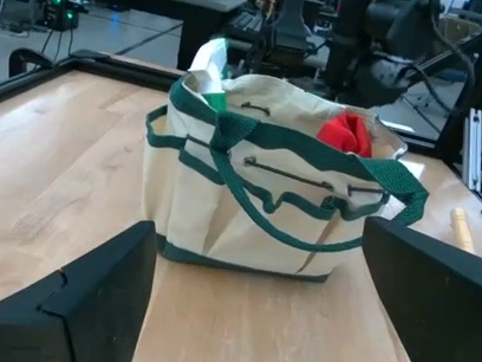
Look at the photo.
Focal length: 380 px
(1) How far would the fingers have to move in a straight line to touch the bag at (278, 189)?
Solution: 14.7 cm
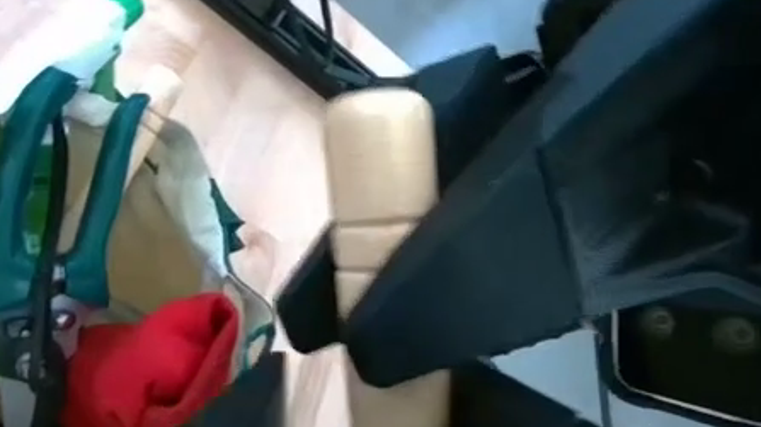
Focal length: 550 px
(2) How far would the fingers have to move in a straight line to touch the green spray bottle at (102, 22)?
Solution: 19.3 cm
